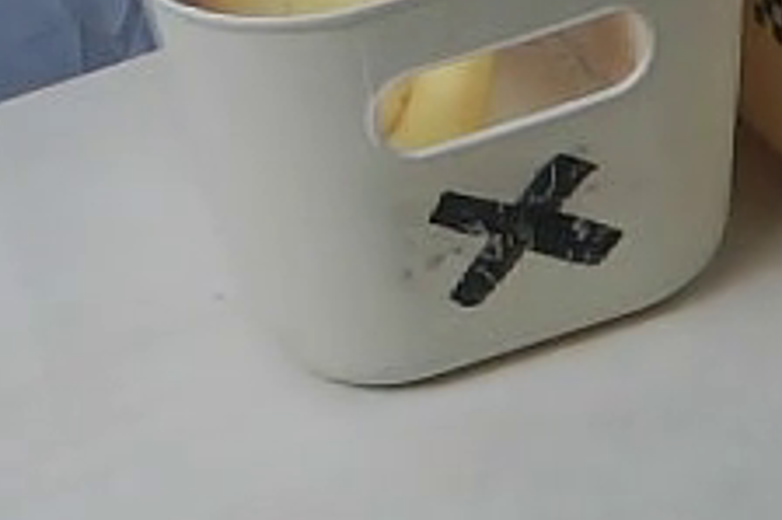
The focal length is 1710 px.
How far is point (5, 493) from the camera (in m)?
0.546
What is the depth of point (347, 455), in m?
0.530
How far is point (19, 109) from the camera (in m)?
0.701
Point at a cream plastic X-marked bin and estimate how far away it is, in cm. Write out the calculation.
Position in the image: (389, 270)
Opposite edges: (165, 48), (738, 48)
Span in the image = 738 − 165 = 573 px
Actual span ≈ 16.2 cm
Distance from the camera = focal length × actual span / span in the image = 1710 × 16.2 / 573 = 48.3 cm
